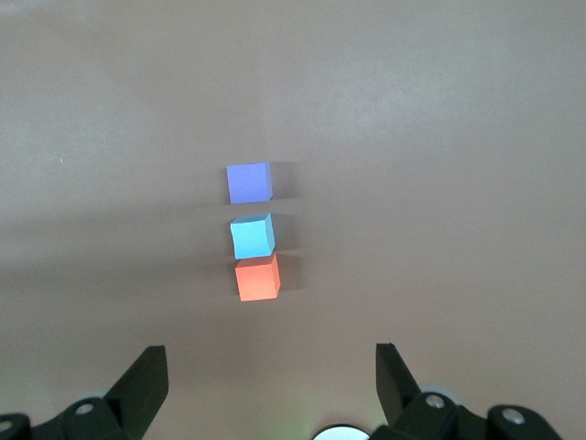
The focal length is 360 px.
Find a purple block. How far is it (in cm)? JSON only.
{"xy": [249, 182], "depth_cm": 55.2}
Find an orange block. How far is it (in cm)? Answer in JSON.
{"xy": [257, 279], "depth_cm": 58.8}
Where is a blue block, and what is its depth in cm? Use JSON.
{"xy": [252, 235], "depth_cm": 57.1}
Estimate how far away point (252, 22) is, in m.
0.556
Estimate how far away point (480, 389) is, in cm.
66.9
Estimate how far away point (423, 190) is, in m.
0.594
